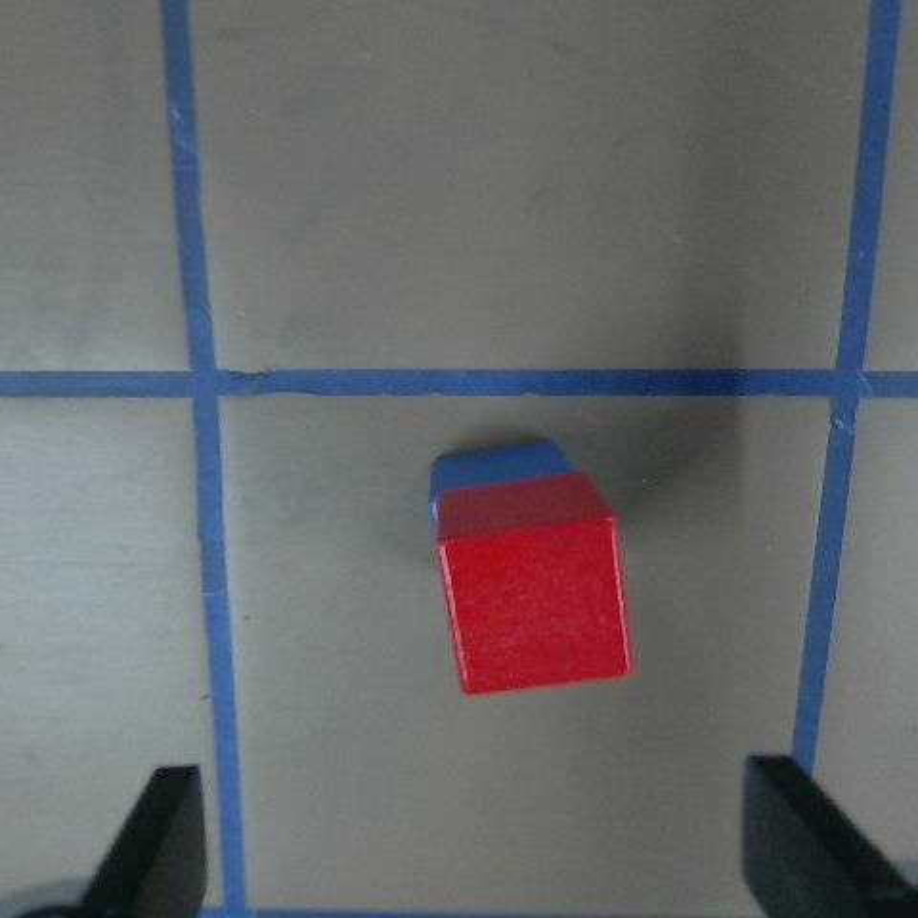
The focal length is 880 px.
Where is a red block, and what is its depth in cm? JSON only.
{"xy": [532, 574], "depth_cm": 24.6}
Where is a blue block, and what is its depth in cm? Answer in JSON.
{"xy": [536, 459], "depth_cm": 30.9}
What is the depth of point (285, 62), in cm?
30.3
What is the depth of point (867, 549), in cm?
33.8
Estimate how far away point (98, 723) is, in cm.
36.8
